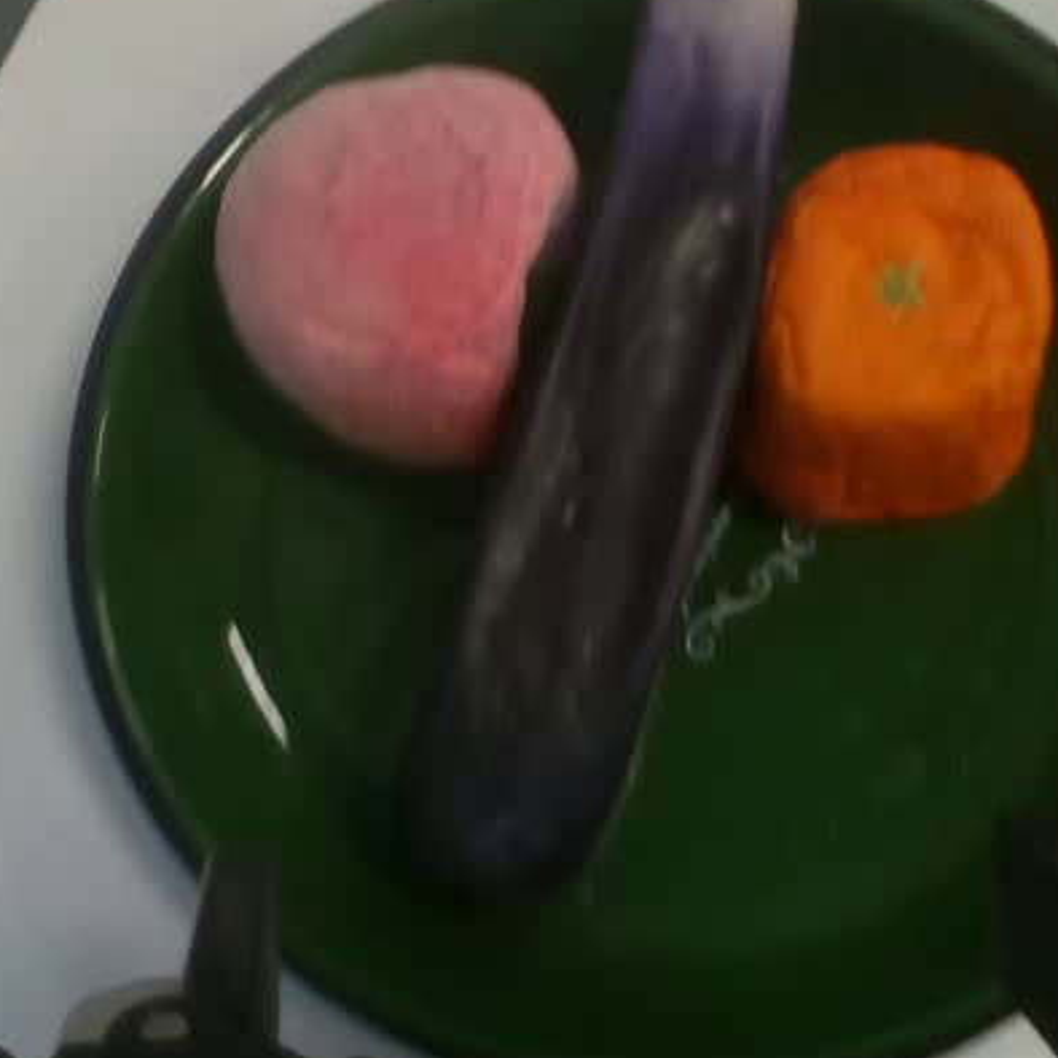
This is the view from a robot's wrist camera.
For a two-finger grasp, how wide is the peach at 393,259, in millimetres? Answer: around 62 mm
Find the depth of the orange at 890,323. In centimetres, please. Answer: around 28.3 cm
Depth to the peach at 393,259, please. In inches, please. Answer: around 11.4 in
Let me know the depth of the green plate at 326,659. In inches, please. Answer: around 13.0 in
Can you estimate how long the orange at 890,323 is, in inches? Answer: around 2.7 in
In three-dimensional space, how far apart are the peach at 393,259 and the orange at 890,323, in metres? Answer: around 0.087 m
